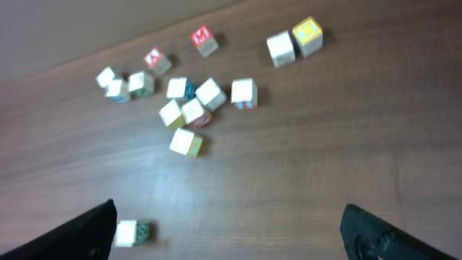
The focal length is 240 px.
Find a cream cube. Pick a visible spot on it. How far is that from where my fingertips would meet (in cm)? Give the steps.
Where the fingertips would meet: at (228, 215), depth ≈ 9.5 cm
Cream cube: at (211, 94), depth ≈ 33.8 cm
Ahead = object depth − fingertip depth = 33.8 − 9.5 = 24.3 cm
Right of the fingertips ≈ -2.5 cm
Down from the fingertips ≈ -8.4 cm
Straight-line distance = √(ahead² + right² + down²) = √(24.3² + (-2.5)² + (-8.4)²) = 25.8 cm
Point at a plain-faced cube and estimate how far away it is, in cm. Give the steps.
Pixel: (278, 42)
Opposite edges: (276, 34), (286, 64)
Size in pixels = √((286 − 276)² + (64 − 34)²) = 32 px
True size ≈ 4.3 cm
Distance = focal length × true size ÷ size in pixels = 240 × 4.3 ÷ 32 = 32.2 cm
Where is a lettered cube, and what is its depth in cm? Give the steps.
Pixel: (307, 31)
Opposite edges: (302, 21), (316, 50)
Size in pixels = √((316 − 302)² + (50 − 21)²) = 32 px
True size ≈ 4.4 cm
Distance = focal length × true size ÷ size in pixels = 240 × 4.4 ÷ 32 = 33.0 cm
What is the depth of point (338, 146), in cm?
28.9
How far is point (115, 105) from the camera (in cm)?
44.3
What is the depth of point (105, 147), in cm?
42.2
